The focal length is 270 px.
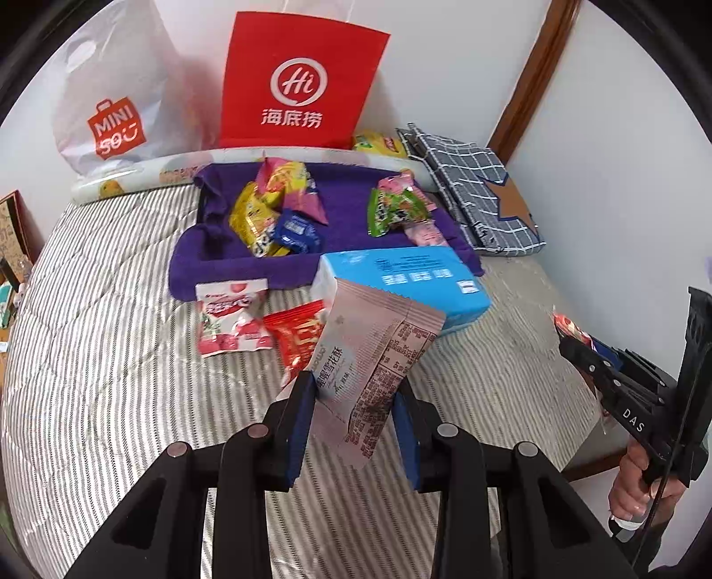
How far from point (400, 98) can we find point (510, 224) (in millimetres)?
360

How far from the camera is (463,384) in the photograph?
0.254 metres

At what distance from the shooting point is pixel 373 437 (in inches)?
4.41

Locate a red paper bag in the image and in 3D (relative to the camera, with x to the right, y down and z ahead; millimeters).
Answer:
(298,85), at (-79, -337, 303)

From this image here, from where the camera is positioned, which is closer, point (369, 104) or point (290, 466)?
point (290, 466)

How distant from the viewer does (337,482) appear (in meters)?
0.175

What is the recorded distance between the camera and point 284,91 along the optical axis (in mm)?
305

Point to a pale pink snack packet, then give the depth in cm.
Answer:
[378,356], 10.6 cm

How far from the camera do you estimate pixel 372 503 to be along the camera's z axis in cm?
17.0

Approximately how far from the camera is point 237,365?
8.19 inches

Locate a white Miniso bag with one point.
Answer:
[116, 103]

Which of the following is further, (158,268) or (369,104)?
(369,104)

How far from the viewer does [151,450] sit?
144 millimetres

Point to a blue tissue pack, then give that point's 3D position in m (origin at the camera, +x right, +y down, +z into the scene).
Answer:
(414,281), at (0.054, -0.025, 0.232)

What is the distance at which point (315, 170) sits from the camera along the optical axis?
37.5 cm

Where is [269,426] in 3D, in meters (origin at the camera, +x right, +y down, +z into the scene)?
(-0.025, 0.036, 0.076)

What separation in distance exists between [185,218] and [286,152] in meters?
0.174

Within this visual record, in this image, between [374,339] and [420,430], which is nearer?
[420,430]

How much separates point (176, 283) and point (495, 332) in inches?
14.24

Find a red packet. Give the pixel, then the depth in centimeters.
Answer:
[298, 339], 20.9 centimeters

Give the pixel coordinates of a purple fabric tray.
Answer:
(223, 254)

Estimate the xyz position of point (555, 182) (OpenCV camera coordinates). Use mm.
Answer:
(513, -320, 490)

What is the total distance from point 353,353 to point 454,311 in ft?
0.491
